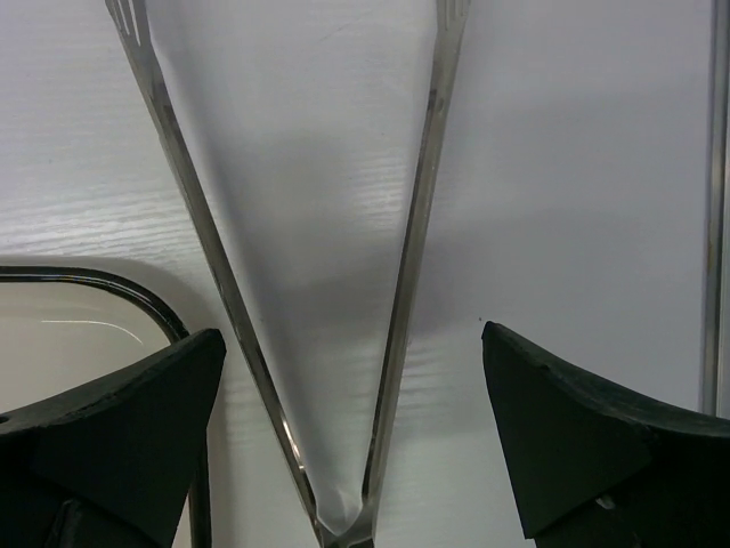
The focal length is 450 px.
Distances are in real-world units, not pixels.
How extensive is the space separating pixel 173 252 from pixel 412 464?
13.7cm

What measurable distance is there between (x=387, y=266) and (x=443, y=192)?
1.49 inches

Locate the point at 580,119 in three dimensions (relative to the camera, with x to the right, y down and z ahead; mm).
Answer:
(88, -65, 184)

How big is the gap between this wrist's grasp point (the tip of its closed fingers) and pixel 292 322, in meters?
0.04

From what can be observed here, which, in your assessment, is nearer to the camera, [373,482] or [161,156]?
[161,156]

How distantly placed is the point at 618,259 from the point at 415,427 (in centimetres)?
11.6

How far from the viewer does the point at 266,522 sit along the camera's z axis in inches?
7.91

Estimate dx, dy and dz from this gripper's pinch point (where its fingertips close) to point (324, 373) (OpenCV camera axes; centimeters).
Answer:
(-1.3, 2.2, 4.2)

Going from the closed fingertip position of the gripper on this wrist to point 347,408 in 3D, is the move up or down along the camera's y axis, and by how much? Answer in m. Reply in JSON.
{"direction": "down", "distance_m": 0.037}

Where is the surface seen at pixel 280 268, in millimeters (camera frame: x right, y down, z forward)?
(-35, -3, 182)

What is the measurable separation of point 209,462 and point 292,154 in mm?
134

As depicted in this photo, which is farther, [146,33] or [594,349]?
[594,349]

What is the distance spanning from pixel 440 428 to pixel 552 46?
0.17m

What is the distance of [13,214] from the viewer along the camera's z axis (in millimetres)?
168

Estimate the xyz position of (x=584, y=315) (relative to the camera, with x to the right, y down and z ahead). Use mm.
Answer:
(97, 17, 199)

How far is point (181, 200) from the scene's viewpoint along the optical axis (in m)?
0.17

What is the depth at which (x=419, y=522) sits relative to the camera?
209 millimetres

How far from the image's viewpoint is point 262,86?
170mm

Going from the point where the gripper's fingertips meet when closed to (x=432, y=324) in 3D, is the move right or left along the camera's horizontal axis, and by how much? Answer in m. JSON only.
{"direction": "right", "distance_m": 0.033}

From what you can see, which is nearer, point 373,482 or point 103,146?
point 103,146

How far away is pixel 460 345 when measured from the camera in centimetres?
19.6

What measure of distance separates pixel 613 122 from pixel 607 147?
0.034 ft

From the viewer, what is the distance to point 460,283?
0.626 ft

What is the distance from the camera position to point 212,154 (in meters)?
0.17

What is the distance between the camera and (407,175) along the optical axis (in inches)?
7.11
